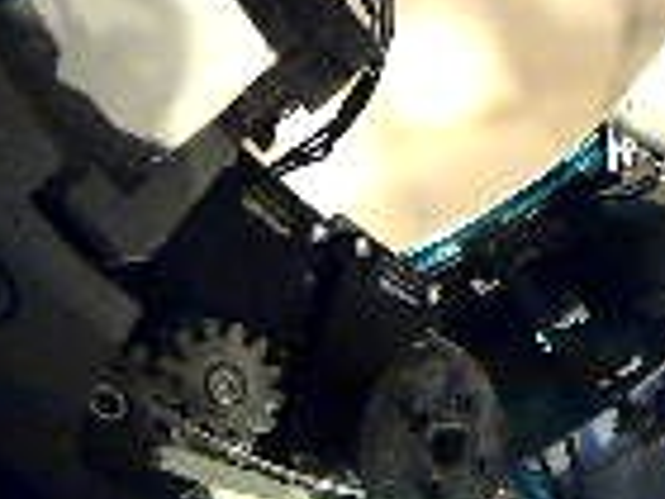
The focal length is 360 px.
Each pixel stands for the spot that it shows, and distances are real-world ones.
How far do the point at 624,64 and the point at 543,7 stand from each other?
10.0cm

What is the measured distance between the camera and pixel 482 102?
0.174 meters

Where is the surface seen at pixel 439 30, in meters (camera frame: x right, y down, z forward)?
(0.047, -0.093, 0.139)

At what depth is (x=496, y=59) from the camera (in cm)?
15.5

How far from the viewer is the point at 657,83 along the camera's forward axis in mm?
234

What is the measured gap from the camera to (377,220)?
0.224 metres

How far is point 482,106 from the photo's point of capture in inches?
6.95

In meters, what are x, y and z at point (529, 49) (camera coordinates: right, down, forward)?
(0.104, -0.094, 0.155)

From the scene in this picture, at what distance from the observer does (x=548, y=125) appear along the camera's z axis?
0.653 feet

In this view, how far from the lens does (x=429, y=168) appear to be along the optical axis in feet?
0.661

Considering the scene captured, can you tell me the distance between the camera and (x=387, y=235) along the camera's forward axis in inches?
9.26

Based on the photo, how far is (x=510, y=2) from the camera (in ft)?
0.432

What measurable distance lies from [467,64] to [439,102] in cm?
2.5

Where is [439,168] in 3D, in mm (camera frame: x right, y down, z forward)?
(59, -42, 203)
